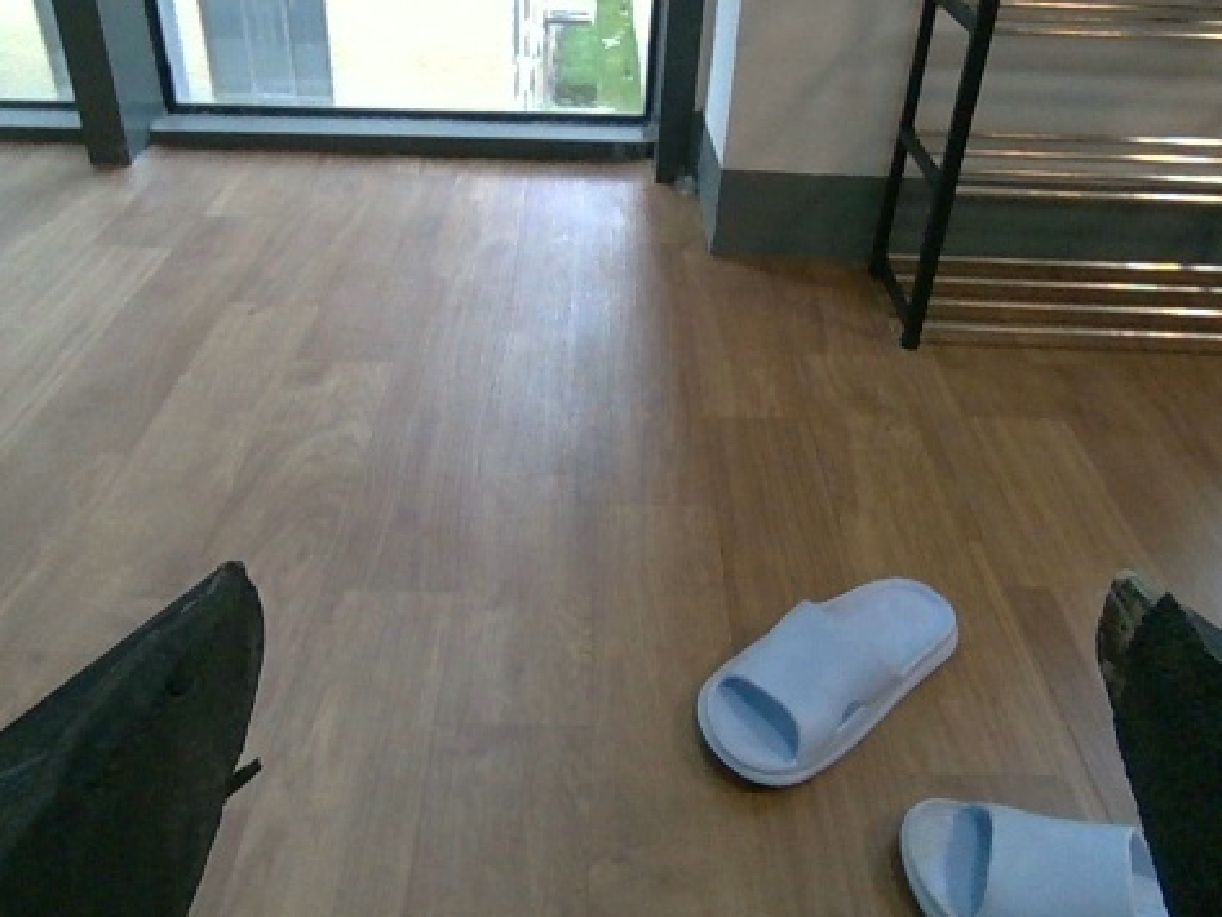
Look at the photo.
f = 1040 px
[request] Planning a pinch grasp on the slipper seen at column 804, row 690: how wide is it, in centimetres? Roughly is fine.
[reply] 9
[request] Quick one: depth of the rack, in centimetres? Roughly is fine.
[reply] 122
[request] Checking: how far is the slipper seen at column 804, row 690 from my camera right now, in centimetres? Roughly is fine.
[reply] 66
